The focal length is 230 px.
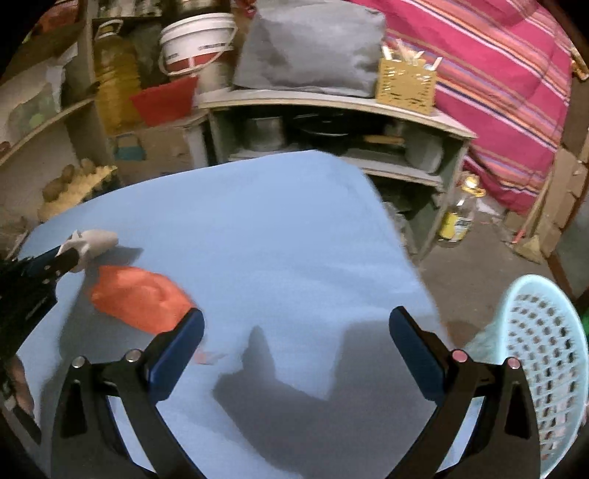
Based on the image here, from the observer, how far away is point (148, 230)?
239mm

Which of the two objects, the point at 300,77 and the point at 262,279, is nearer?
the point at 262,279

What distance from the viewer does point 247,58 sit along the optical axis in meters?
0.581

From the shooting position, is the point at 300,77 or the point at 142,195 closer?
the point at 142,195

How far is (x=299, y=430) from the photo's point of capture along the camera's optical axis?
108mm

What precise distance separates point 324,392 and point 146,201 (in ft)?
1.067

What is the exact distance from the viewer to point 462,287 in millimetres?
738

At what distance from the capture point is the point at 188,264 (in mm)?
204

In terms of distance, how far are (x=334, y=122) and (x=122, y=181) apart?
74.9 cm

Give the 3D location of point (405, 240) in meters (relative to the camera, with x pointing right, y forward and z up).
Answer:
(0.454, 0.856, 0.005)

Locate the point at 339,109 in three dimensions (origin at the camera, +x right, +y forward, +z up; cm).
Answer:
(14.0, 62.8, 42.5)

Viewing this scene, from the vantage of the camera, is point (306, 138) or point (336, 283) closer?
point (336, 283)

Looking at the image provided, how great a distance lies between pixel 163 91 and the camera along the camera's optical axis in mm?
456

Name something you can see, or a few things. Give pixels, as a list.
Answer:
- pale blue basket (545, 354)

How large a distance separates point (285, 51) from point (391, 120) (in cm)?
42.0

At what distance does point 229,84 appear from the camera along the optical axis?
2.245 feet

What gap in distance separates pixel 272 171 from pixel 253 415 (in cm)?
29.5

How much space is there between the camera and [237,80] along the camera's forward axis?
0.654m
